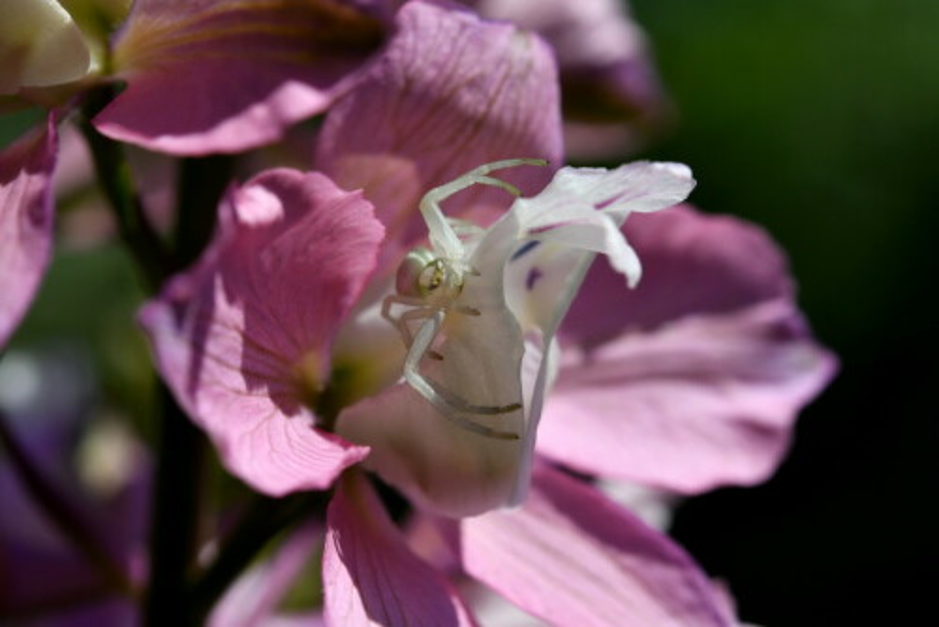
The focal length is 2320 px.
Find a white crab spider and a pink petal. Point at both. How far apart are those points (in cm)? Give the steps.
White crab spider: at (442, 295), depth ≈ 11.3 cm
Pink petal: at (269, 327), depth ≈ 11.0 cm
Offset across the image ≈ 0.8 cm
Depth offset = 11.3 − 11.0 = 0.3 cm
Distance = √(offset across the image² + depth offset²) = √(0.8² + 0.3²) = 0.9 cm
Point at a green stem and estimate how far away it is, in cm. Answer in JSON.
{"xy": [124, 198], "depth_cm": 11.9}
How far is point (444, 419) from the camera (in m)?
0.114
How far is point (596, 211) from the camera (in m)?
0.110
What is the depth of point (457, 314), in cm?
11.2
